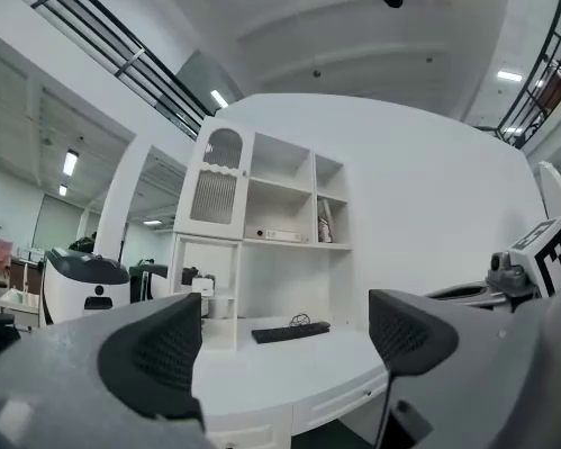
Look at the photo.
**Can you see whether the spot at pixel (259, 215) or the spot at pixel (291, 275) is farther from the camera?**
The spot at pixel (291, 275) sits farther back.

**Depth estimate for the spot at pixel (138, 294), please. In inches, please. A rough figure will do.**
44in, roughly.

**How far is the spot at pixel (235, 118) from me, looking through this camera? In inches, please. A rough figure will do.**
Around 90in.

**dist the spot at pixel (259, 203) to the spot at pixel (259, 215)? In inches, please. A rough figure will do.**
It's about 3in.

**How far back from the lens is the spot at pixel (301, 200)? In inches, please. A rough figure will do.**
It's about 42in away.

**depth from camera for the spot at pixel (259, 203)
In inches, please. A rough figure will do.**
43in.

